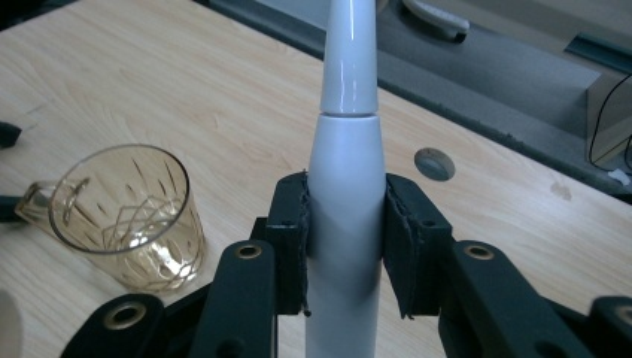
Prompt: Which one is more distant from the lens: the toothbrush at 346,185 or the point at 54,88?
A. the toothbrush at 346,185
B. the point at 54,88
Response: B. the point at 54,88

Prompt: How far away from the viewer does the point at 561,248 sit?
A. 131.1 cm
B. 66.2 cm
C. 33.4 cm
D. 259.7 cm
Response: C. 33.4 cm

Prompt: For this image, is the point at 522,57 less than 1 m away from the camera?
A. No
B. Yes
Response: A. No

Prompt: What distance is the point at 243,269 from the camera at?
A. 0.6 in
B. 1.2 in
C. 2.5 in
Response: C. 2.5 in

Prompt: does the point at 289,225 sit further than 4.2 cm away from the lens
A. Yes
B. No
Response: A. Yes

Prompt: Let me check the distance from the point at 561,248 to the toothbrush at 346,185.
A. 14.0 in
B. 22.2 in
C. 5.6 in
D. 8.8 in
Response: A. 14.0 in

